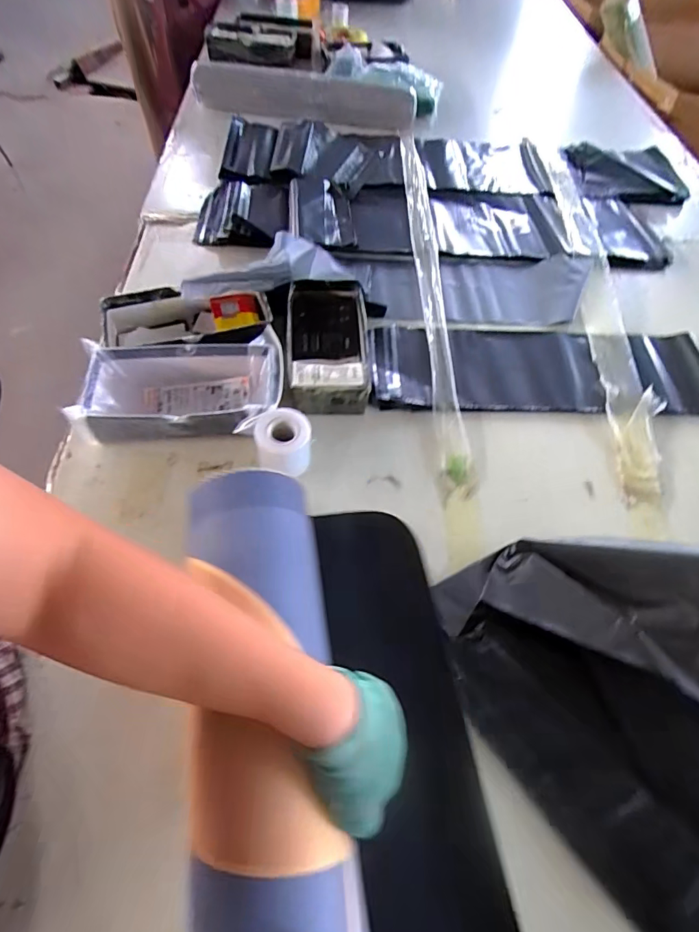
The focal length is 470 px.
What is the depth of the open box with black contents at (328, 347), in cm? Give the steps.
Endpoints: (326, 281), (326, 414)
Real span ≈ 19.2 cm
Apparent span = 414 - 281 = 133 px
Depth = focal length × real span / apparent span = 470 × 19.2 / 133 = 67.8 cm
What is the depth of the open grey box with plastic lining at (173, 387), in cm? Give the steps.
Endpoints: (80, 394), (280, 392)
Real span ≈ 25.8 cm
Apparent span = √((280 - 80)² + (394 - 392)²) = 200 px
Depth = focal length × real span / apparent span = 470 × 25.8 / 200 = 60.6 cm
